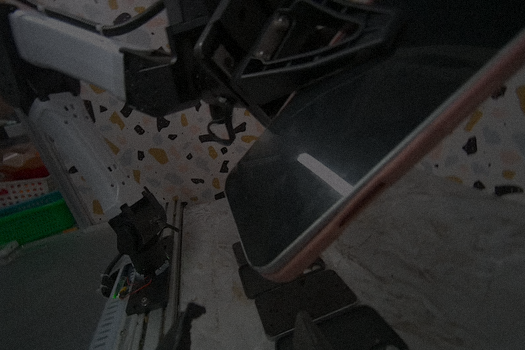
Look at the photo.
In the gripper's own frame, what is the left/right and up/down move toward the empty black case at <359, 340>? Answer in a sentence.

I'd say 0.153 meters to the right and 0.196 meters down.

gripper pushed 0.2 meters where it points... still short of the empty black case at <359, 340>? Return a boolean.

False

